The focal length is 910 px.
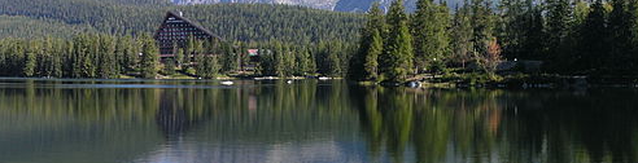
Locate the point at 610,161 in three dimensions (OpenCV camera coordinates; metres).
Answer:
(9.61, 2.68, 32.77)

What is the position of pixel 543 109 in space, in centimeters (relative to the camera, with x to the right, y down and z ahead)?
(1456, 184, 6360)

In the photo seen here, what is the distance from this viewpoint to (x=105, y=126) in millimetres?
44482

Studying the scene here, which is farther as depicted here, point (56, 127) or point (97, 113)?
point (97, 113)

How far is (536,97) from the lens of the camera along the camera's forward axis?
83.2 metres

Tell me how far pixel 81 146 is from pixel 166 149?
330 cm

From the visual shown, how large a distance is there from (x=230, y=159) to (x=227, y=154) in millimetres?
1626

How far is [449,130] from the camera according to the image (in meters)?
45.6

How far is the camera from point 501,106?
67.5 meters

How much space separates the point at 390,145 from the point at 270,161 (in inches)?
294

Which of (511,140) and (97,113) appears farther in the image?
(97,113)

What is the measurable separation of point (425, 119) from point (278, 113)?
1045 cm

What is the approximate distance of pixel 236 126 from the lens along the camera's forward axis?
47385 millimetres

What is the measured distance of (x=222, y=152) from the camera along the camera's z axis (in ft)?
112

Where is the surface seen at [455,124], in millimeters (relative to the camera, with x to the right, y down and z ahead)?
(6913, 2247, 49124)

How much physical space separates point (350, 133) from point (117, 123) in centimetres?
1238

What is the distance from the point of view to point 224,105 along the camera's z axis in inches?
2715

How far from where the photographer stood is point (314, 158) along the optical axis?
32.5 metres

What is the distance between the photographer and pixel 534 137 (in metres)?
41.4

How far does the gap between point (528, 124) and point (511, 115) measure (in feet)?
24.4
